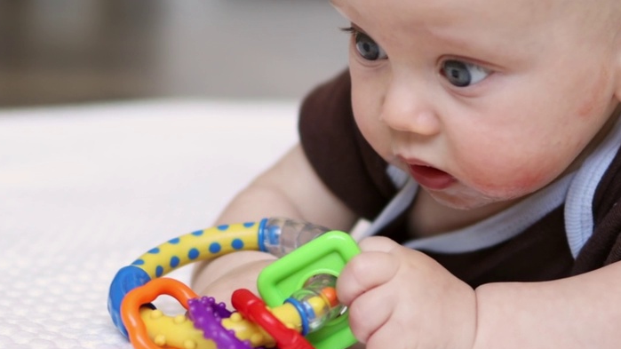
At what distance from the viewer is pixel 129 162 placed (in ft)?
3.81

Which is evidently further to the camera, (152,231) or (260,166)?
(260,166)

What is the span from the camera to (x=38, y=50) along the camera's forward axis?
2081mm

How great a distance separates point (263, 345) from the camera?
61cm

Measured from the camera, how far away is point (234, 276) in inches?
27.0

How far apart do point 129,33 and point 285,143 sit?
3.67 ft

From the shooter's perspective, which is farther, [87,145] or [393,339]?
[87,145]

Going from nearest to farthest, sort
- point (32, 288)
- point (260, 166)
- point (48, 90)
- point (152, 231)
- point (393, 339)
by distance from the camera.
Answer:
point (393, 339) → point (32, 288) → point (152, 231) → point (260, 166) → point (48, 90)

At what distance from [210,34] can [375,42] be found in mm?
1781

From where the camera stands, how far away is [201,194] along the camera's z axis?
1046 mm

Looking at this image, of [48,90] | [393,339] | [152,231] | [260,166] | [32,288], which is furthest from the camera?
[48,90]

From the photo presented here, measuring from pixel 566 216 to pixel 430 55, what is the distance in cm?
16

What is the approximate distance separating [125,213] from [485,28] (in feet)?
1.48

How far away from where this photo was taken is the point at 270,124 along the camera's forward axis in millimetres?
1382

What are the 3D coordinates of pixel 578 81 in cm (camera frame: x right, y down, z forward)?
(14, -5, 62)

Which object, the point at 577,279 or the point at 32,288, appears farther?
the point at 32,288

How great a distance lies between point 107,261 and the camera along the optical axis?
0.80 metres

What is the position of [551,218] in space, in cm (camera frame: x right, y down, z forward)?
(14, 3, 72)

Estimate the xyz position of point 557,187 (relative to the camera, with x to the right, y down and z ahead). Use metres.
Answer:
(0.14, 0.01, 0.72)

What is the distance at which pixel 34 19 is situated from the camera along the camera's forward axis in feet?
8.18

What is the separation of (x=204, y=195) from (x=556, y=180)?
0.40 meters

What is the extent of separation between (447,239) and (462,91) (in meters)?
0.17

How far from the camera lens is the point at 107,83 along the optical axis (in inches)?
70.0
